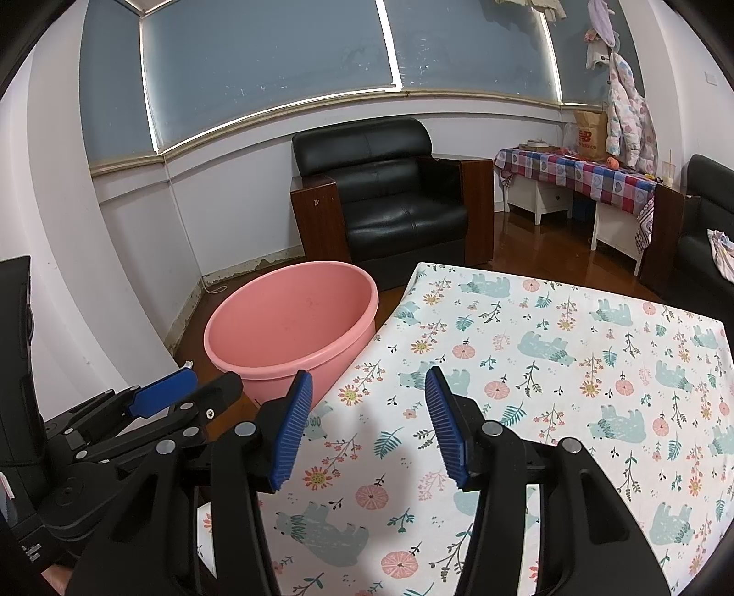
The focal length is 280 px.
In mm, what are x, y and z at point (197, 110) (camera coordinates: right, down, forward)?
(-1037, -1167, 1178)

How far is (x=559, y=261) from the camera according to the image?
128.1 cm

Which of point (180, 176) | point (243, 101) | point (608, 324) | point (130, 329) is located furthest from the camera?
point (180, 176)

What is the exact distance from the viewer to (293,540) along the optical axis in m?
0.138

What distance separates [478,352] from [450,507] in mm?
157

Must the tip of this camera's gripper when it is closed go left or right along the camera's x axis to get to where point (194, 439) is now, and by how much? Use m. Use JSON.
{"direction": "left", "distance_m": 0.060}

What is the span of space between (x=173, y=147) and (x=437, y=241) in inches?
65.30

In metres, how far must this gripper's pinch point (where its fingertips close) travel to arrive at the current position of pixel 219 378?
0.085

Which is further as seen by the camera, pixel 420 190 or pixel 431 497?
pixel 420 190

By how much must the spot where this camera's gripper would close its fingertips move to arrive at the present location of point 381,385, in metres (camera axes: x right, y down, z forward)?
(0.011, 0.040, 0.125)

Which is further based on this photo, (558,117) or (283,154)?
(558,117)

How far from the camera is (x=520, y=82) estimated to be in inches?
57.66

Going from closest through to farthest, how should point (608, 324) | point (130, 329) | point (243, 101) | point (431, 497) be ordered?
point (431, 497) → point (608, 324) → point (130, 329) → point (243, 101)

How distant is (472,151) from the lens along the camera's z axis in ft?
5.670

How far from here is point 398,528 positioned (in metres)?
0.142

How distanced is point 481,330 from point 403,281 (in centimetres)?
98.7

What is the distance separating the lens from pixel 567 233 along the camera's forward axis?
5.074ft

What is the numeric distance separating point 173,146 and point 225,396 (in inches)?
74.18

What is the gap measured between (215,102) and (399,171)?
47.83 inches

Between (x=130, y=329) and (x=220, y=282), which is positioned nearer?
(x=130, y=329)

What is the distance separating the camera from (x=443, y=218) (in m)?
1.142

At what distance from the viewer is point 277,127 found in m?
1.372

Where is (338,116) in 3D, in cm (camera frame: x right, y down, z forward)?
(-17.5, -111.4, 141.5)

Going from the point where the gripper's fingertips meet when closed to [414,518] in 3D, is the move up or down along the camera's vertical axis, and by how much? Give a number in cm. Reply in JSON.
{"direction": "down", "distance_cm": 10.7}

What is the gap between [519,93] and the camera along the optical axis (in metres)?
1.517

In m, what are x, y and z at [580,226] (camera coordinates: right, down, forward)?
(1.569, -0.566, 1.604)

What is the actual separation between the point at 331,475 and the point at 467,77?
222.6cm
